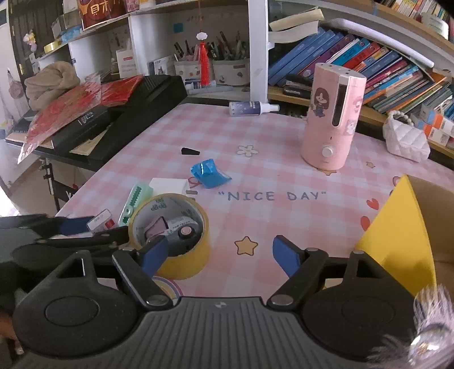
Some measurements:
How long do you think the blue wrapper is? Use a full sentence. The longest measurement of the blue wrapper is around 4.5 centimeters.
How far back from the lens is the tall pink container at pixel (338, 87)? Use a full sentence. In this image, the depth of the tall pink container at pixel (338, 87) is roughly 22.9 centimeters.
